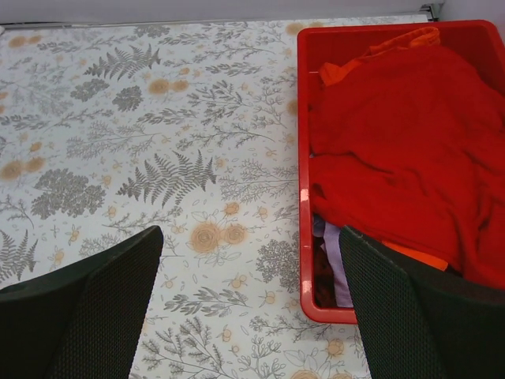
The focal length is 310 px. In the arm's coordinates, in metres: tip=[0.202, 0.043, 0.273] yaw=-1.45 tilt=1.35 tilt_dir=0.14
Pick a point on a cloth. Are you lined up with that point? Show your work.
Cloth: at (407, 132)
Going straight down, the gripper lands at: (273, 306)
Gap right in the picture ≈ 0.180 m
Gap up in the picture ≈ 0.200 m
Picture right, in the arm's axes = (cos(yaw), sin(yaw)) = (cos(-1.45), sin(-1.45)) = (0.121, -0.993)
Picture up, in the arm's axes = (-sin(yaw), cos(yaw)) = (0.993, 0.121)
Move = gap right × picture right + gap up × picture up = 0.180 × (0.121, -0.993) + 0.200 × (0.993, 0.121) = (0.220, -0.155) m
New position = tip + move = (0.202, 0.043) + (0.220, -0.155) = (0.422, -0.112) m
Length of the move = √(0.220² + (-0.155)²) = 0.269 m
Lined up (within 0.02 m)? 0.269 ≥ 0.02, so no
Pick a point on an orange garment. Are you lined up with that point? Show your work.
Orange garment: at (332, 73)
Going straight down, the gripper lands at: (273, 306)
Gap right in the picture ≈ 0.107 m
Gap up in the picture ≈ 0.351 m
Picture right, in the arm's axes = (cos(yaw), sin(yaw)) = (cos(-1.45), sin(-1.45)) = (0.121, -0.993)
Picture up, in the arm's axes = (-sin(yaw), cos(yaw)) = (0.993, 0.121)
Move = gap right × picture right + gap up × picture up = 0.107 × (0.121, -0.993) + 0.351 × (0.993, 0.121) = (0.361, -0.064) m
New position = tip + move = (0.202, 0.043) + (0.361, -0.064) = (0.563, -0.021) m
Length of the move = √(0.361² + (-0.064)²) = 0.367 m
Lined up (within 0.02 m)? 0.367 ≥ 0.02, so no
